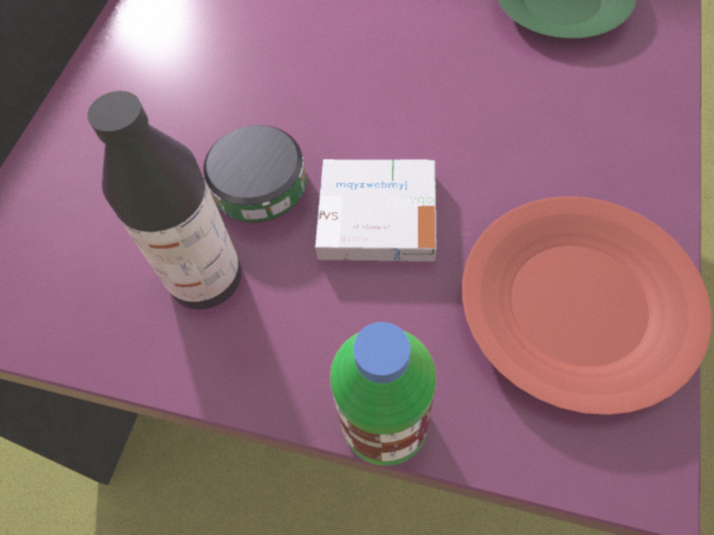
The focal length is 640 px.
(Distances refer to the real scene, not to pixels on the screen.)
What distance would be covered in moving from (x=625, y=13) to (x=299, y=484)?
87.0 cm

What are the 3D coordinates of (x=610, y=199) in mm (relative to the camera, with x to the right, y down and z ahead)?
(216, -58, 544)

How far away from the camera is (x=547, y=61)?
62.5cm

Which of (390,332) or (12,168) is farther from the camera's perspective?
(12,168)

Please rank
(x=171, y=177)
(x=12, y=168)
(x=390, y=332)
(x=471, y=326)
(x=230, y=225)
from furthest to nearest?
(x=12, y=168) → (x=230, y=225) → (x=471, y=326) → (x=171, y=177) → (x=390, y=332)

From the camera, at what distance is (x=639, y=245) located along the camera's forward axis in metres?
0.507

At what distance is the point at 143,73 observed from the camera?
0.645 m

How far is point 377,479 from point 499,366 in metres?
0.717

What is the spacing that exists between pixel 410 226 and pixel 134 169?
22.5 cm

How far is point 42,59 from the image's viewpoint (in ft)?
2.492

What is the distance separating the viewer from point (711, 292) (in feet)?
4.090

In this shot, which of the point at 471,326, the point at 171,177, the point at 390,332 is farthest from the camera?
the point at 471,326

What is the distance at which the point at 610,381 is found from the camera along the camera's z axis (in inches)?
17.98

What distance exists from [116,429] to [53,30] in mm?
668

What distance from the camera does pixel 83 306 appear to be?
0.519 metres

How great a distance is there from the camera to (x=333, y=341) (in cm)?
49.3

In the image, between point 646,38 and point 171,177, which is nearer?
point 171,177

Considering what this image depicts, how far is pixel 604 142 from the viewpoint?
0.573 meters

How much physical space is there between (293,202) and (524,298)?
0.679 feet

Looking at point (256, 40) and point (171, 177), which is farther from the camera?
point (256, 40)

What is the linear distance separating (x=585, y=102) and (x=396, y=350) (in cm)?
38.0

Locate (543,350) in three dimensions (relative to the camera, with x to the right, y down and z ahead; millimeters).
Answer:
(139, 62, 477)

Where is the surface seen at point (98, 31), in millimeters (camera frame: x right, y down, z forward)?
(-274, -251, 679)
